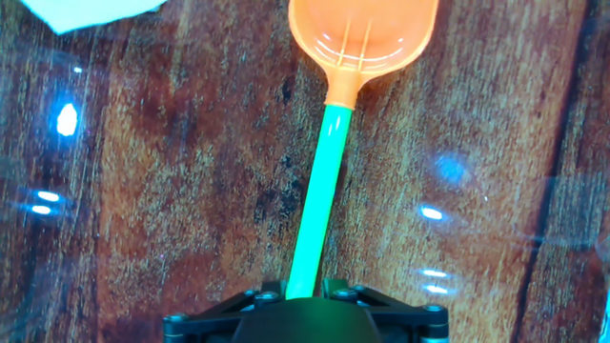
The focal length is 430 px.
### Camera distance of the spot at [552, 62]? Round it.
32 centimetres

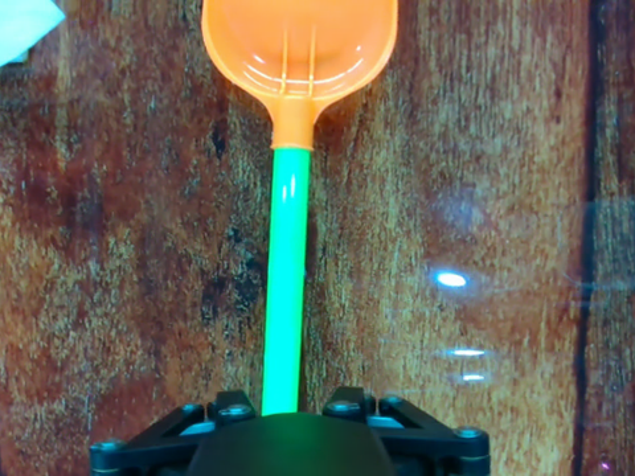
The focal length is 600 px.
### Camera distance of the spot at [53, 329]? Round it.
34 centimetres

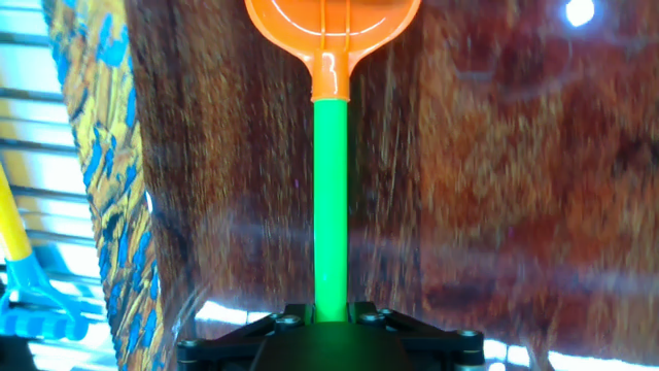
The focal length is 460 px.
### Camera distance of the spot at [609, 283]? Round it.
34 centimetres

